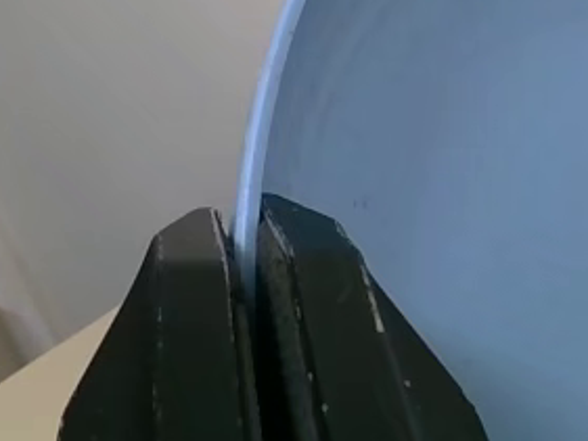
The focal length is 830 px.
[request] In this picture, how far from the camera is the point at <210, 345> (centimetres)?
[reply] roughly 6.9 centimetres
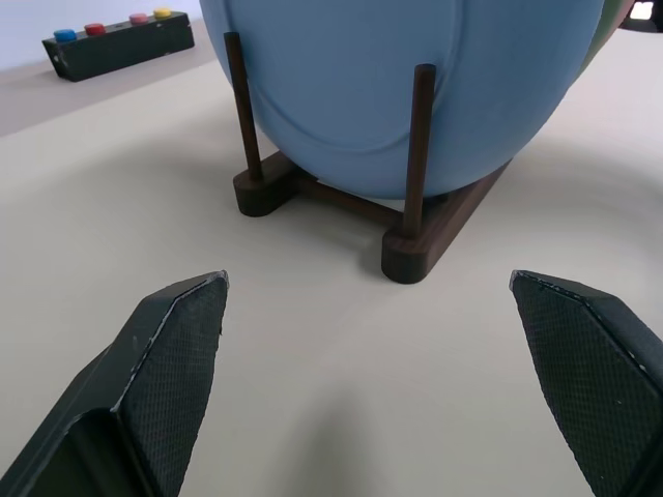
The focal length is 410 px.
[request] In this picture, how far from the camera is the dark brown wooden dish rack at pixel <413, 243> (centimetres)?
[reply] roughly 19.5 centimetres
